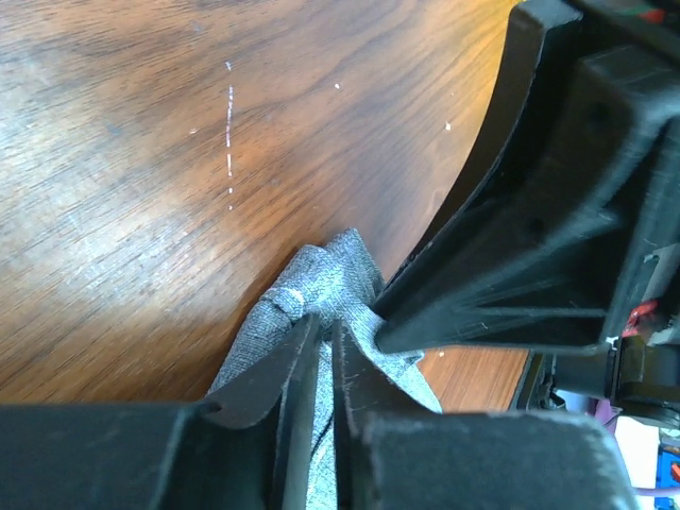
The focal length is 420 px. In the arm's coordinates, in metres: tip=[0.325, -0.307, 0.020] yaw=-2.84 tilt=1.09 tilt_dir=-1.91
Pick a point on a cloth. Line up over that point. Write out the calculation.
Cloth: at (334, 281)
Going straight down, the gripper lands at: (324, 326)
Gap right in the picture ≈ 0.004 m
Gap up in the picture ≈ 0.017 m
Picture right, in the arm's axes = (cos(yaw), sin(yaw)) = (cos(-2.84), sin(-2.84)) = (-0.955, -0.297)
Picture up, in the arm's axes = (-sin(yaw), cos(yaw)) = (0.297, -0.955)
Move = gap right × picture right + gap up × picture up = 0.004 × (-0.955, -0.297) + 0.017 × (0.297, -0.955) = (0.001, -0.017) m
New position = tip + move = (0.325, -0.307) + (0.001, -0.017) = (0.326, -0.324) m
Length of the move = √(0.001² + (-0.017)²) = 0.017 m
Lined up before the move (within 0.02 m)? 0.017 < 0.02, so yes
